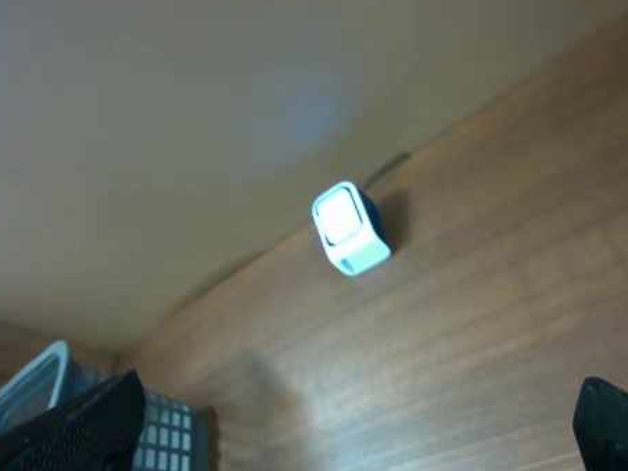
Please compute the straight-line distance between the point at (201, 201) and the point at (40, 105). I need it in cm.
approx. 27.2 centimeters

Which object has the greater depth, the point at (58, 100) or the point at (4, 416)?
the point at (4, 416)

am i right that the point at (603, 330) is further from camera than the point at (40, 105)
no

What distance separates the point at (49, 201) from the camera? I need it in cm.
approx. 79.2 centimeters

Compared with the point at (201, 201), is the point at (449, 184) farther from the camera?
no

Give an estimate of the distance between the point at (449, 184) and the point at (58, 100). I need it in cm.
approx. 57.1 centimeters

